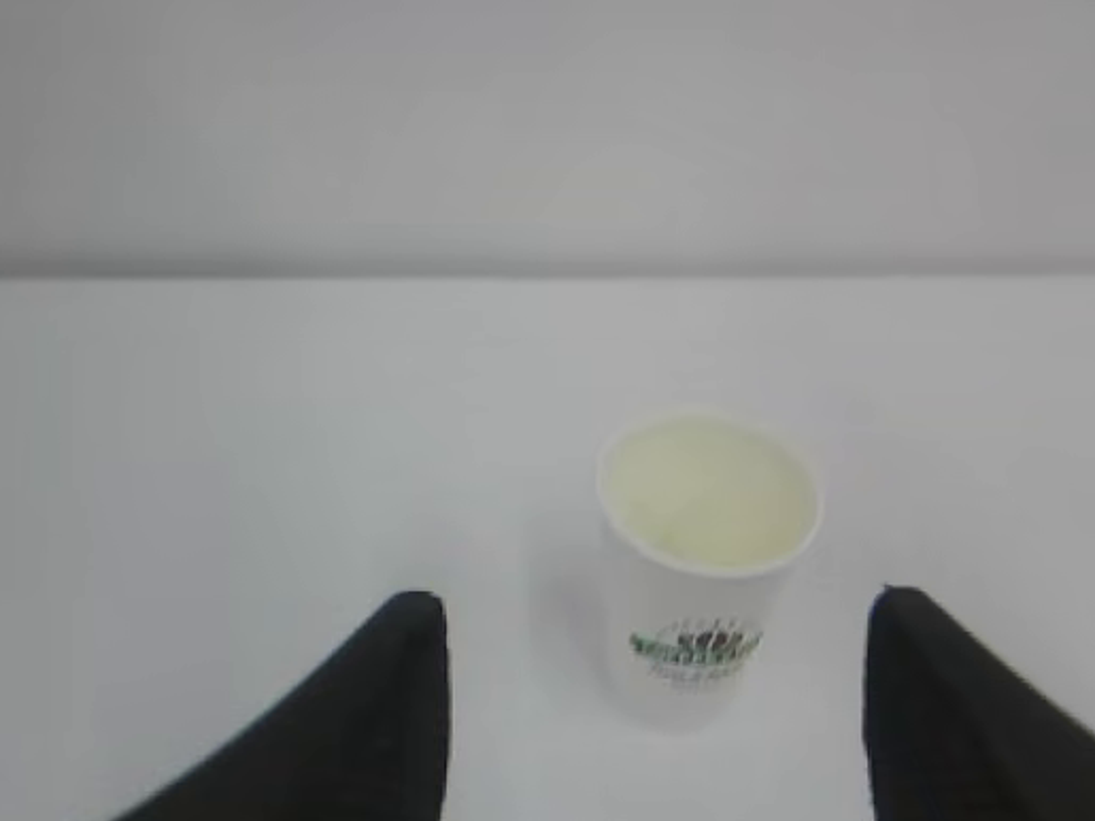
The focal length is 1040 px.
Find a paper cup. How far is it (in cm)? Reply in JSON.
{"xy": [711, 503], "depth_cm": 45.4}
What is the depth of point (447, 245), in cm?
70.1
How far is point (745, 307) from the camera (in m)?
0.71
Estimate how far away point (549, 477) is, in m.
0.56
